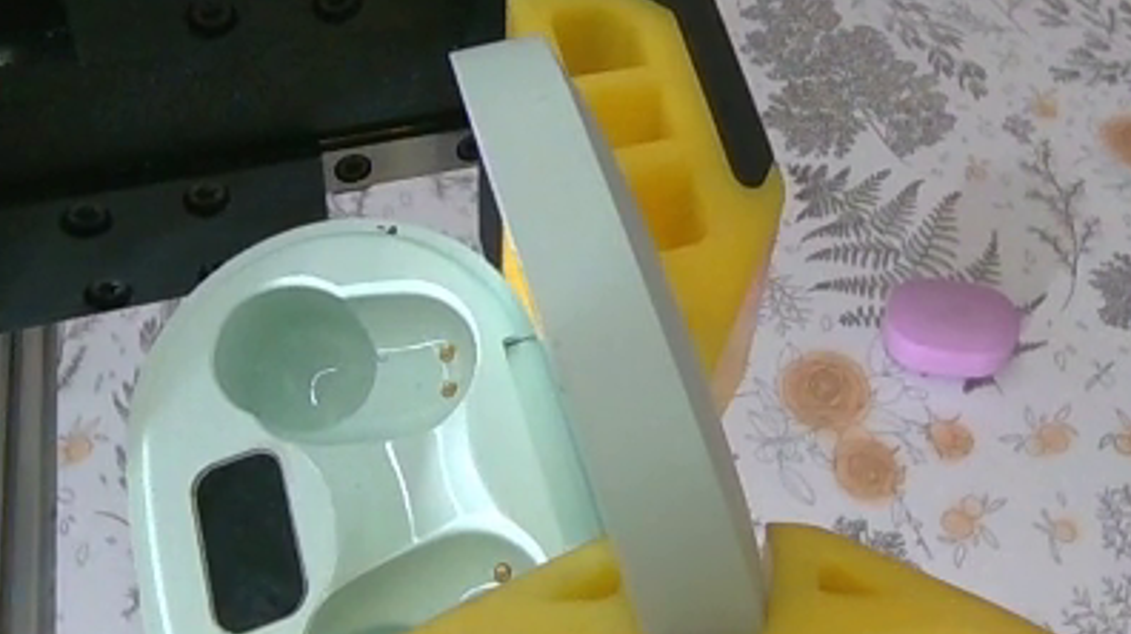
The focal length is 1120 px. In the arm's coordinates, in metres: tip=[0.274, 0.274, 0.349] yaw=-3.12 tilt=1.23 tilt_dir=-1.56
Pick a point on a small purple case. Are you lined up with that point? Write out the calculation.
Small purple case: pixel (952, 326)
Where the gripper would land if it went straight down: (710, 592)
Offset right in the image ≈ 0.120 m
Offset up in the image ≈ 0.254 m
Image right, in the arm's axes = (cos(yaw), sin(yaw)) = (cos(-3.12), sin(-3.12)) = (-1.000, -0.022)
Image up, in the arm's axes = (-sin(yaw), cos(yaw)) = (0.022, -1.000)
Move = offset right × image right + offset up × image up = 0.120 × (-1.000, -0.022) + 0.254 × (0.022, -1.000) = (-0.114, -0.257) m
New position = tip + move = (0.274, 0.274) + (-0.114, -0.257) = (0.160, 0.017) m
Length of the move = √((-0.114)² + (-0.257)²) = 0.281 m
Lined up (within 0.02 m)? 0.281 ≥ 0.02, so no
